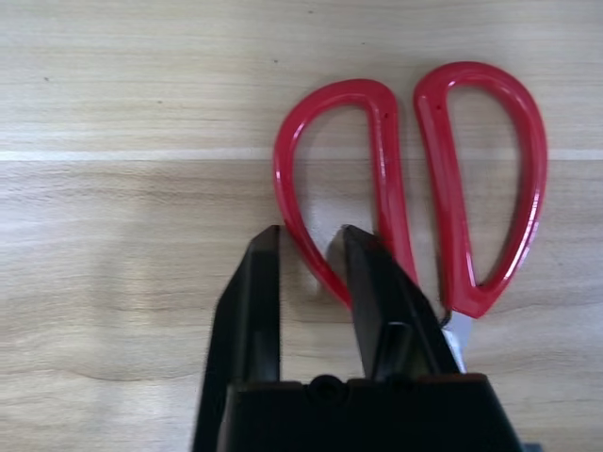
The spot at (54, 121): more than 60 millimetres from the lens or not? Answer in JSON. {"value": true}
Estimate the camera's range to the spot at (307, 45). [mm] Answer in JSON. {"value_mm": 135}
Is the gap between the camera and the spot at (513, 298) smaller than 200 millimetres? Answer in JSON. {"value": true}
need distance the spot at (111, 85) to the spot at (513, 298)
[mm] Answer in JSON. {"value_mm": 174}
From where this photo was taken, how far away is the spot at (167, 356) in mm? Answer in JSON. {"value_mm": 143}
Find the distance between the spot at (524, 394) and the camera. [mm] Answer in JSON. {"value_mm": 151}
